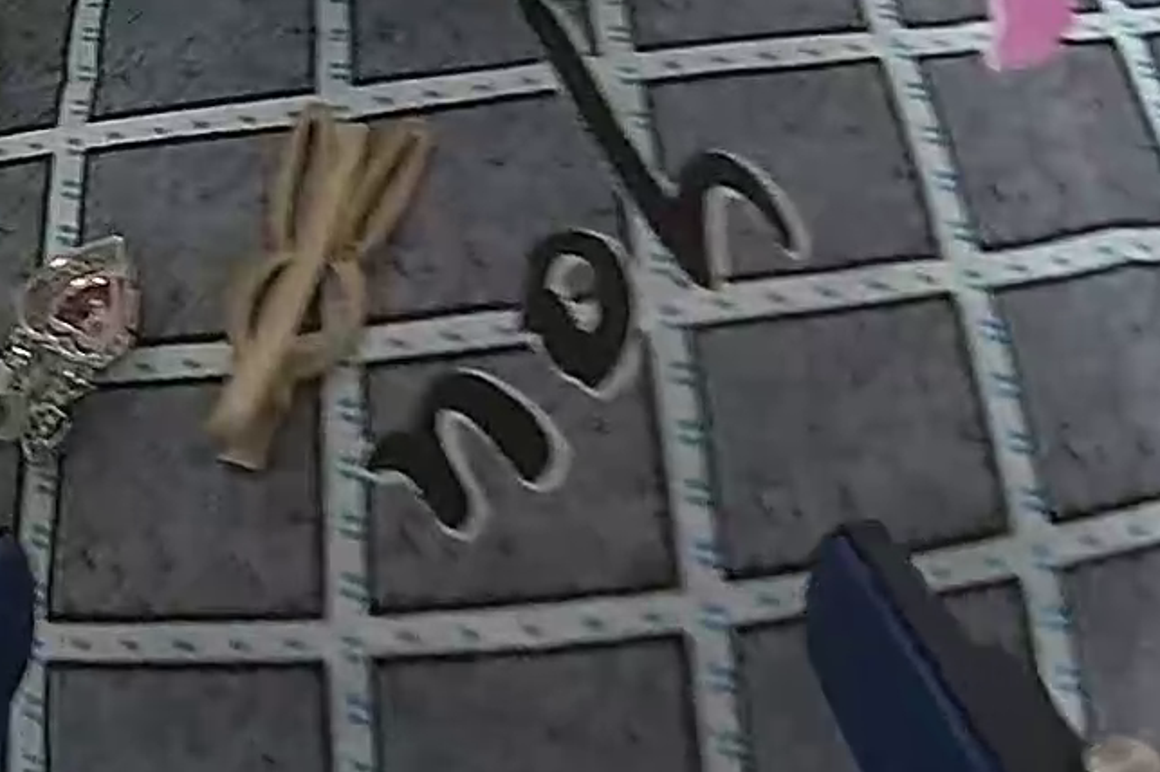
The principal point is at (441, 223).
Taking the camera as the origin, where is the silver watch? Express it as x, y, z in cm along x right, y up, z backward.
(-4.8, -1.5, -15.0)

